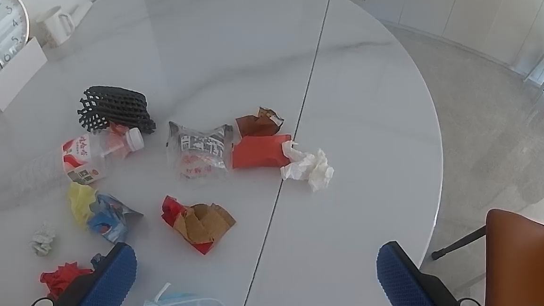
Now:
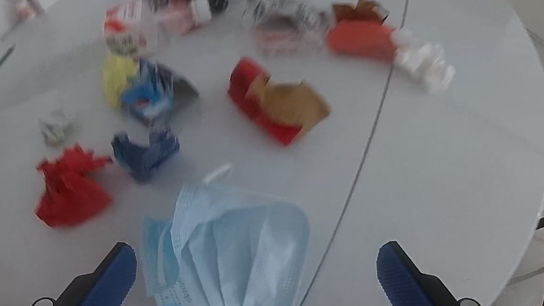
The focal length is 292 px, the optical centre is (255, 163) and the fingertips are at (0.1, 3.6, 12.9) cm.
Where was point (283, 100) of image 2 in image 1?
[200, 222]
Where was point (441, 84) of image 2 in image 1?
[323, 183]
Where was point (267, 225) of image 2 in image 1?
out of view
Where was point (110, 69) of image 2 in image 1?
[74, 197]
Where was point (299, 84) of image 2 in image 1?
[210, 206]
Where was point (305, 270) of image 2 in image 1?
out of view
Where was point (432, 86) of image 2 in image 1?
[316, 187]
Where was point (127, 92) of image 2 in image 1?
[92, 219]
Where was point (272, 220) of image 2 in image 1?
out of view
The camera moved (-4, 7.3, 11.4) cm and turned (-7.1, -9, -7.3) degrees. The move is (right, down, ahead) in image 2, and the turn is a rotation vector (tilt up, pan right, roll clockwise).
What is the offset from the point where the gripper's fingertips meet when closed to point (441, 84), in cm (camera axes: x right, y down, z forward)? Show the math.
In image 1: (323, 183)
Lens distortion: too large to triangulate
Estimated depth ≈ 23.4 cm
Right of the camera ≈ 18.1 cm
Down from the camera ≈ -7.7 cm
From the fingertips = (right, down, depth) - fingertips = (18.1, -7.7, 23.4) - (0.1, 3.6, 12.9) = (18.0, -11.3, 10.5) cm
Between the fingers? no
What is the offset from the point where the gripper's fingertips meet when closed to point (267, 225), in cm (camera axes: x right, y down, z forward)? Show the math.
In image 1: out of view, so can't triangulate
Estimated depth ≈ 20.1 cm
Right of the camera ≈ 0.9 cm
Down from the camera ≈ 4.4 cm
From the fingertips = (right, down, depth) - fingertips = (0.9, 4.4, 20.1) - (0.1, 3.6, 12.9) = (0.8, 0.8, 7.2) cm
Between the fingers? no
